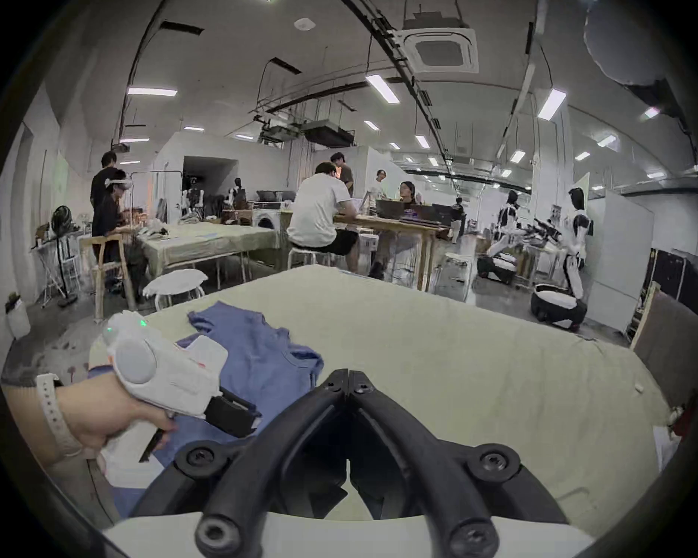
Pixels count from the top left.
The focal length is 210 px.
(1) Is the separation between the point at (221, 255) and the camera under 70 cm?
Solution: no
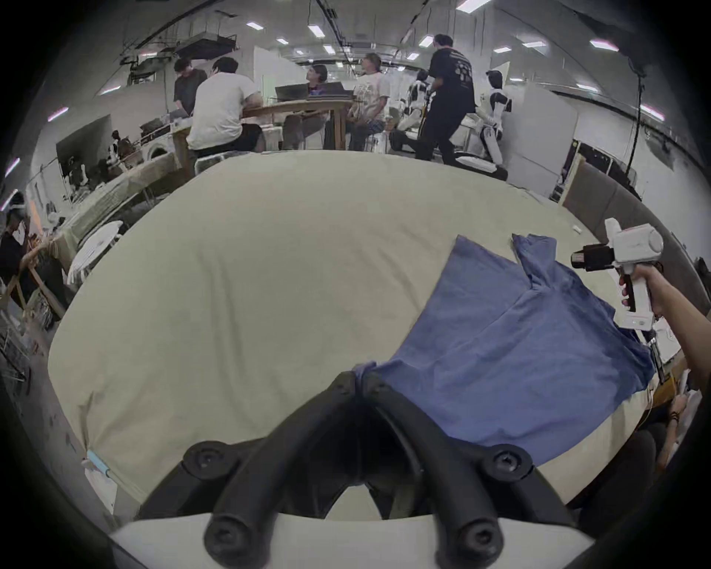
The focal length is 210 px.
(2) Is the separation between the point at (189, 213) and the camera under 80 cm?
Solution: yes
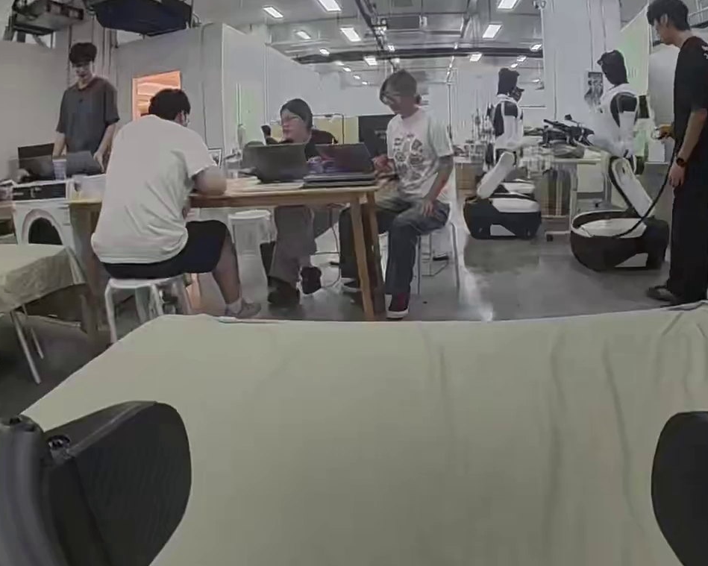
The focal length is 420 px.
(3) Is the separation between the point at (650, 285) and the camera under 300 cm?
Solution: yes
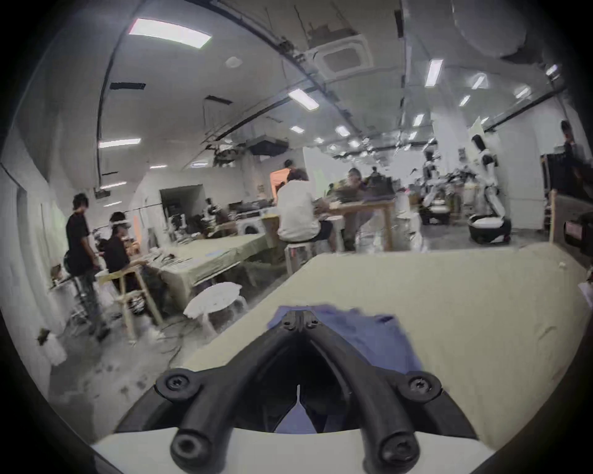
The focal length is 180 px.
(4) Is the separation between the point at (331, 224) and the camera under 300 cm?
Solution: yes
